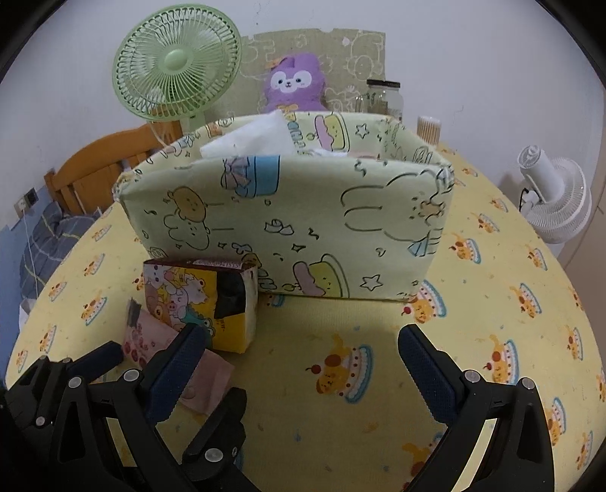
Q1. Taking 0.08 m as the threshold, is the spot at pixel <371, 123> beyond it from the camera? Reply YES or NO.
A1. YES.

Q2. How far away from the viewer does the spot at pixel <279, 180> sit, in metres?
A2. 0.098 m.

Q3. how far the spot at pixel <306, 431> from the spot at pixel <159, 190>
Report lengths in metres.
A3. 0.149 m.

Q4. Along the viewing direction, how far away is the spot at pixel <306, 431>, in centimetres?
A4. 9.8 cm.

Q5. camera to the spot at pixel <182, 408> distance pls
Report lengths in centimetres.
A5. 10.5 cm.

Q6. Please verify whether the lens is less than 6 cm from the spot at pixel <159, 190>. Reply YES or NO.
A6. NO.

